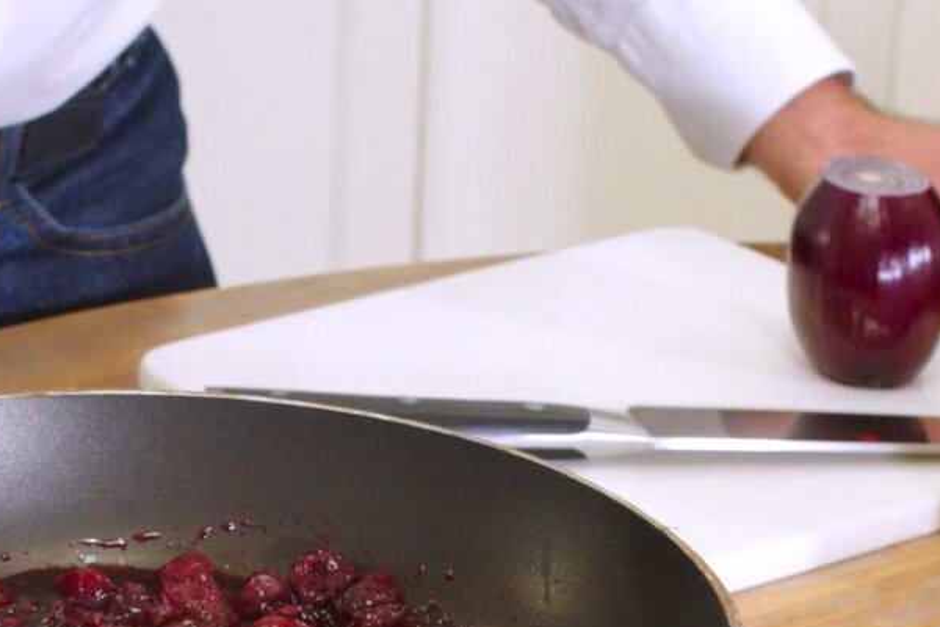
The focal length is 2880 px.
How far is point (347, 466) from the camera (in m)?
0.790
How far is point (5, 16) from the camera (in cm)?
100.5
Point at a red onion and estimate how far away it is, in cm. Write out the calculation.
Pixel: (871, 271)
Edge pixels: (868, 386), (874, 159)
Span in the image = sqrt((874 - 868)^2 + (386 - 159)^2) = 227 px
True span ≈ 7.7 cm
Depth = focal length * true span / span in the image = 2880 * 7.7 / 227 = 97.7 cm
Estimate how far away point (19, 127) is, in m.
1.059
